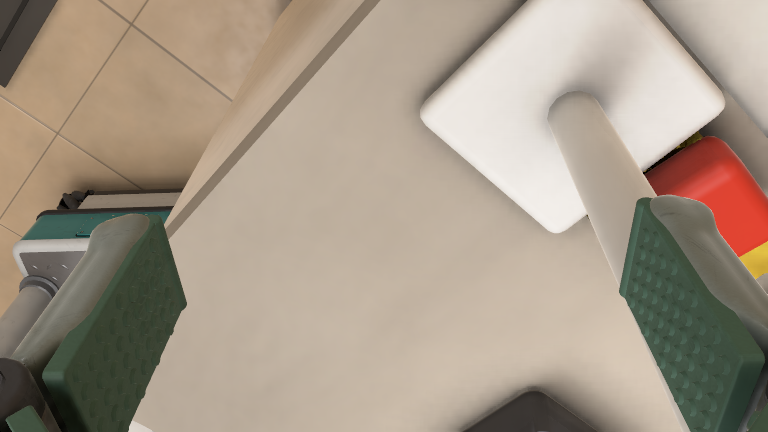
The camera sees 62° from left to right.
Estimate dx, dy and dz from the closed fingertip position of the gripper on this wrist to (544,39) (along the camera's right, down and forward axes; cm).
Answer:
(6.1, -7.7, 11.5)

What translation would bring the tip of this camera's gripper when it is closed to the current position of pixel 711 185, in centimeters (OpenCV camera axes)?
(13.4, -2.0, 12.8)

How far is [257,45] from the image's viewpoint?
1.172 m

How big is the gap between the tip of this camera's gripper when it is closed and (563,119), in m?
0.141

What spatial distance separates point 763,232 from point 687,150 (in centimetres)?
4.9

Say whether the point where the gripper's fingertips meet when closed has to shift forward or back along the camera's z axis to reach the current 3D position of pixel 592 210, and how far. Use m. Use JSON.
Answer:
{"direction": "forward", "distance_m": 0.069}

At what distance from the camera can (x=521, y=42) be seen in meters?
0.252

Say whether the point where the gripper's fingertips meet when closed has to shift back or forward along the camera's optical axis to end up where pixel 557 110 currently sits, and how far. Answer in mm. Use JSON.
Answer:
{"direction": "forward", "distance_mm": 123}

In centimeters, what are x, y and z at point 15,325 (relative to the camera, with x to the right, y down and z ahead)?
(-63.7, 18.9, 109.4)

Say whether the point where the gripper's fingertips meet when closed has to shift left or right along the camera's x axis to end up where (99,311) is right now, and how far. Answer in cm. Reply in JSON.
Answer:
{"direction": "left", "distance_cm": 5.1}

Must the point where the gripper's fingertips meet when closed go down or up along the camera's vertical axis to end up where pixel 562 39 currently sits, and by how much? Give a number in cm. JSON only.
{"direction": "up", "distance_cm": 7.7}

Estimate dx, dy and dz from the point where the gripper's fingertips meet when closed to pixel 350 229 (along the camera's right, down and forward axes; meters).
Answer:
(-0.020, -0.001, 0.186)

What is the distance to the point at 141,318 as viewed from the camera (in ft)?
0.398

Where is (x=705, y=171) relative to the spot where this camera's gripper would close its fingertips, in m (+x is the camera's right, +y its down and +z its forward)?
(0.132, -0.026, 0.129)

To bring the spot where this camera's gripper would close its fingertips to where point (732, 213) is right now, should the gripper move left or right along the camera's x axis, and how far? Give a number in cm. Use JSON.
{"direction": "right", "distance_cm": 14.7}

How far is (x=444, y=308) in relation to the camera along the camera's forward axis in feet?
1.148

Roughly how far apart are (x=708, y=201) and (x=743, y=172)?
18mm

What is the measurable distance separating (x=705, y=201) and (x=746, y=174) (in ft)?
0.063

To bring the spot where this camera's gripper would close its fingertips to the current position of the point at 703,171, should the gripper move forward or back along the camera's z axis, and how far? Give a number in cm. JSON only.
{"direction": "forward", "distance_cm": 13.0}

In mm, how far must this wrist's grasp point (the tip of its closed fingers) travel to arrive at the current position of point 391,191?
173
